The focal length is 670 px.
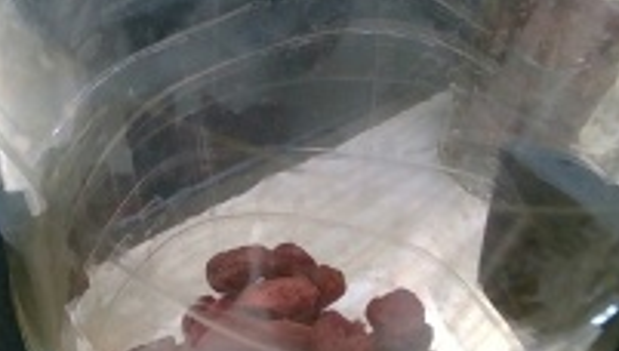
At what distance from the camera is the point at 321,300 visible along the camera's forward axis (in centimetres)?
6.2

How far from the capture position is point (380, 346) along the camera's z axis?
64 mm

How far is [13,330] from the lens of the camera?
3.05 inches

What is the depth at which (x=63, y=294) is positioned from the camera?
0.07 m
